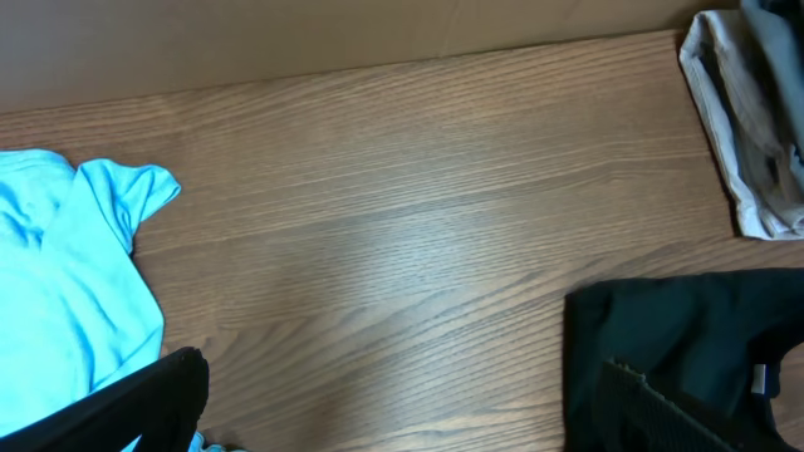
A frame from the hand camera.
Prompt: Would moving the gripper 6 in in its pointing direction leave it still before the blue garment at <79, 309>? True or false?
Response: True

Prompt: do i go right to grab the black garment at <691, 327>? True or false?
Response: True

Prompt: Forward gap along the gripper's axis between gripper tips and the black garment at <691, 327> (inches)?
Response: 10.1 in

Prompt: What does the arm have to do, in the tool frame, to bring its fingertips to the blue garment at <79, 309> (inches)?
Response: 11.2 in to the left; 5.9 in down; 8.5 in forward

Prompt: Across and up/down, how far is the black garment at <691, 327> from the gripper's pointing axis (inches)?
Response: 11.6 in to the right; 7.9 in down

